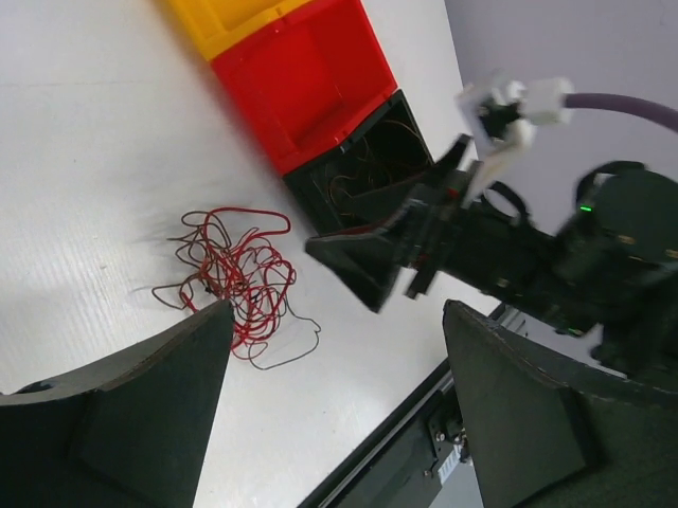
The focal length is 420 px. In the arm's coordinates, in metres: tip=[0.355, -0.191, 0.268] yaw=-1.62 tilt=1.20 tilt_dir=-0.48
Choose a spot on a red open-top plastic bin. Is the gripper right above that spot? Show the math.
Red open-top plastic bin: pixel (309, 74)
Spot straight below the gripper: (105, 309)
Gap right in the image ~ 0.196 m
Gap up in the image ~ 0.275 m
Image right, in the arm's axes = (cos(yaw), sin(yaw)) = (cos(-1.62), sin(-1.62)) = (-0.049, -0.999)
Image up, in the arm's axes = (-sin(yaw), cos(yaw)) = (0.999, -0.049)
Move = gap right * image right + gap up * image up = 0.196 * (-0.049, -0.999) + 0.275 * (0.999, -0.049) = (0.265, -0.209) m
Target = tip + move = (0.355, -0.191) + (0.265, -0.209) = (0.620, -0.400) m
Distance to move = sqrt(0.265**2 + (-0.209)**2) = 0.337 m
Lined up (within 0.02 m)? 0.337 >= 0.02, so no
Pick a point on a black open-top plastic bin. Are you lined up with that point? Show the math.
Black open-top plastic bin: pixel (385, 152)
Spot straight below the gripper: (105, 309)
Gap right in the image ~ 0.311 m
Gap up in the image ~ 0.207 m
Image right, in the arm's axes = (cos(yaw), sin(yaw)) = (cos(-1.62), sin(-1.62)) = (-0.049, -0.999)
Image up, in the arm's axes = (-sin(yaw), cos(yaw)) = (0.999, -0.049)
Move = gap right * image right + gap up * image up = 0.311 * (-0.049, -0.999) + 0.207 * (0.999, -0.049) = (0.192, -0.321) m
Target = tip + move = (0.355, -0.191) + (0.192, -0.321) = (0.547, -0.512) m
Distance to move = sqrt(0.192**2 + (-0.321)**2) = 0.374 m
Lined up (within 0.02 m)? 0.374 >= 0.02, so no
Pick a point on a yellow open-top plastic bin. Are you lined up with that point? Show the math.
Yellow open-top plastic bin: pixel (217, 23)
Spot straight below the gripper: (105, 309)
Gap right in the image ~ 0.055 m
Gap up in the image ~ 0.245 m
Image right, in the arm's axes = (cos(yaw), sin(yaw)) = (cos(-1.62), sin(-1.62)) = (-0.049, -0.999)
Image up, in the arm's axes = (-sin(yaw), cos(yaw)) = (0.999, -0.049)
Move = gap right * image right + gap up * image up = 0.055 * (-0.049, -0.999) + 0.245 * (0.999, -0.049) = (0.242, -0.067) m
Target = tip + move = (0.355, -0.191) + (0.242, -0.067) = (0.597, -0.258) m
Distance to move = sqrt(0.242**2 + (-0.067)**2) = 0.251 m
Lined up (within 0.02 m)? 0.251 >= 0.02, so no
